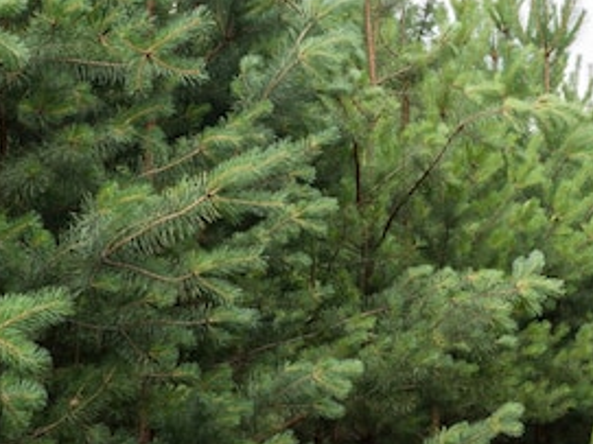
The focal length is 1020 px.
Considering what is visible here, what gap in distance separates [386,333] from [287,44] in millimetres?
1216

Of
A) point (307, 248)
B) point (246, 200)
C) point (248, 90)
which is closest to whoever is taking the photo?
point (246, 200)

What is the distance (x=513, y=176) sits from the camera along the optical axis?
5.14m

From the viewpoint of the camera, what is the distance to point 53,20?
340 cm

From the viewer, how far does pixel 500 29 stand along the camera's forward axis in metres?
6.98

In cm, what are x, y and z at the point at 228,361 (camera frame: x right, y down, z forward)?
(-27, 55, 405)

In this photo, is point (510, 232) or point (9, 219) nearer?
point (9, 219)

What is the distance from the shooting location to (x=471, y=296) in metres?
3.84

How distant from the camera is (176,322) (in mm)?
3394

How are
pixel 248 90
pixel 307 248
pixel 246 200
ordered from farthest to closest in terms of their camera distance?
pixel 307 248 → pixel 248 90 → pixel 246 200

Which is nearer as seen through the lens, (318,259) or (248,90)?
(248,90)

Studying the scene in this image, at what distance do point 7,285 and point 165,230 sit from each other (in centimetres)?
57

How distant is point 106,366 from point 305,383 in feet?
2.19

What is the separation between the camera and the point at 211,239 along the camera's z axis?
3995 millimetres

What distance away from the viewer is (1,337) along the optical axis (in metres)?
2.48

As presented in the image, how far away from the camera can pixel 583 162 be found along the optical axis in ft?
19.9

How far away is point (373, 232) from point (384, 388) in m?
0.83

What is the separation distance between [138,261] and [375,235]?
168 centimetres

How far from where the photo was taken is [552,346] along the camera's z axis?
211 inches

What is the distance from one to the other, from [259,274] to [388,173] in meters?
0.83

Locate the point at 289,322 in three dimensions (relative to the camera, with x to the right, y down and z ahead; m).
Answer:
(-0.03, 0.41, 4.19)

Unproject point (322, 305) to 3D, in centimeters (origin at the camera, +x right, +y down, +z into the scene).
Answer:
(11, 36, 440)

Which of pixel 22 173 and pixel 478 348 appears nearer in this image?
pixel 22 173
